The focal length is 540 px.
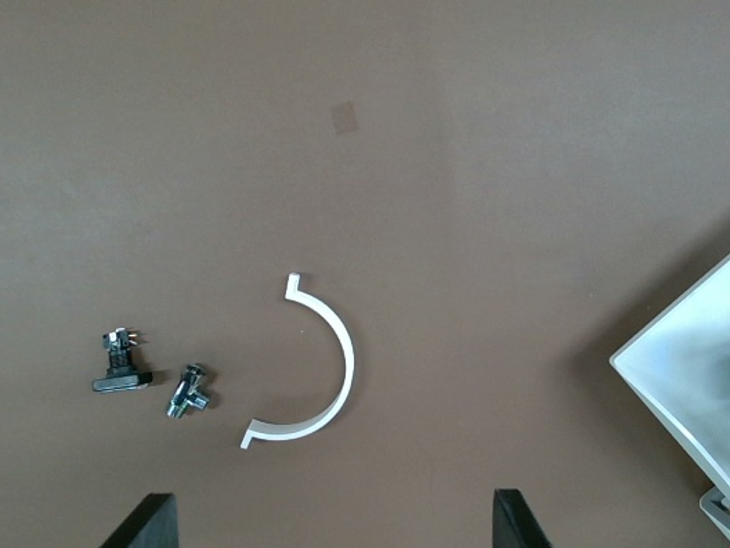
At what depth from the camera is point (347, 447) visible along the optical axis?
0.585 m

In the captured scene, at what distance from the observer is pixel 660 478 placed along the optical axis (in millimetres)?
577

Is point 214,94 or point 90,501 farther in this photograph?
point 90,501

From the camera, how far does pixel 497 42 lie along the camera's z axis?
0.544 metres

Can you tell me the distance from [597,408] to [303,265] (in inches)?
13.99

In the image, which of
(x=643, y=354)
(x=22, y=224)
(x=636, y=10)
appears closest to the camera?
(x=643, y=354)

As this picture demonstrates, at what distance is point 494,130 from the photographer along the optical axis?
552 millimetres

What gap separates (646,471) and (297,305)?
0.426 metres

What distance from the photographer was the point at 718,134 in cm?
54.4

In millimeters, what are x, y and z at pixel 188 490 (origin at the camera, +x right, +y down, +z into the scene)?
(-200, 245, 595)

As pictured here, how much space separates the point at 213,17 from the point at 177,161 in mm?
148

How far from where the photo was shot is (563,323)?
56.6 cm

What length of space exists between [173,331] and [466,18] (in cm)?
44.4

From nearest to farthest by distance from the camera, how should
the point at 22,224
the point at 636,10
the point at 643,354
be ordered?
the point at 643,354, the point at 636,10, the point at 22,224

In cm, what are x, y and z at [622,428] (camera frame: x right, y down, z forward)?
(28.3, 16.9, 57.3)

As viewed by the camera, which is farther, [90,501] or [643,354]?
[90,501]

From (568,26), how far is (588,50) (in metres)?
0.030

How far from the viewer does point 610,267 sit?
0.559m

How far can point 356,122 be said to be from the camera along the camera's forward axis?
55.5 centimetres

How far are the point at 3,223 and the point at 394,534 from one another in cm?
54.6

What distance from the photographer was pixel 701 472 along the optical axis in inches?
22.62

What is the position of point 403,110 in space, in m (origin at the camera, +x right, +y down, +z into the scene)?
(0.039, -0.166, 0.553)

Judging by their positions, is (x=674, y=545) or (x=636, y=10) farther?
(x=674, y=545)
